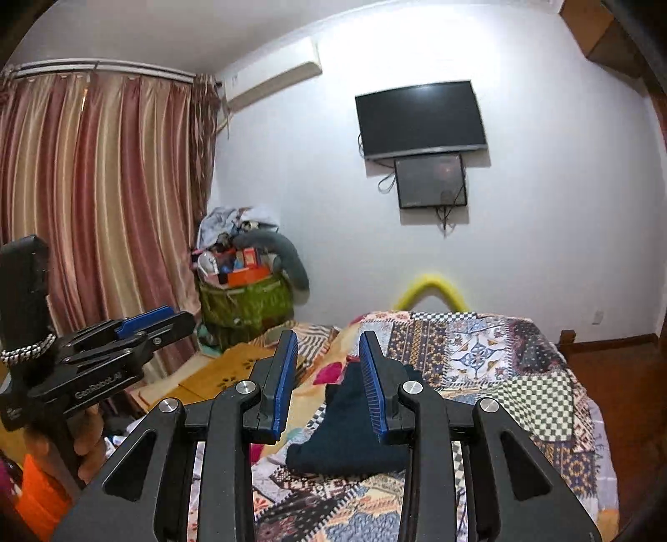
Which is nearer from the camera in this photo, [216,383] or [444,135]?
[216,383]

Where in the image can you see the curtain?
(92, 200)

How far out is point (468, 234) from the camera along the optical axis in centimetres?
132.1

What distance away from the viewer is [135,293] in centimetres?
133.0

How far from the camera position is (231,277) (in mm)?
1592

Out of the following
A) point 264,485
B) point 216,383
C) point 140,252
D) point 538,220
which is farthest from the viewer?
point 140,252

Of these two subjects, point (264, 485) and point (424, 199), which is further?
point (424, 199)

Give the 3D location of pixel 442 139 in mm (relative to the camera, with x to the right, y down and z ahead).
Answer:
(647, -754, 1178)

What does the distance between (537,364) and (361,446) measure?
51.3cm

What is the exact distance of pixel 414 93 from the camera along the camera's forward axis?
3.783ft

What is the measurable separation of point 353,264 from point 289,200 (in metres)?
0.657

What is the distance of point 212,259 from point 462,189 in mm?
1758

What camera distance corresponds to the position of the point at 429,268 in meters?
1.486

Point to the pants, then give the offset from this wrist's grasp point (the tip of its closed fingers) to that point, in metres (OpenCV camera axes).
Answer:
(350, 442), offset (0.046, 0.275, 0.282)

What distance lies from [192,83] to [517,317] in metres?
3.166

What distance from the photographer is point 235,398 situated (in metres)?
0.071

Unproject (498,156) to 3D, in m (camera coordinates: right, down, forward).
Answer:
(0.981, -0.684, 1.109)

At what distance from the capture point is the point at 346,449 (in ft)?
1.305

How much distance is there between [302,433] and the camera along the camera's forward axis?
0.539 metres
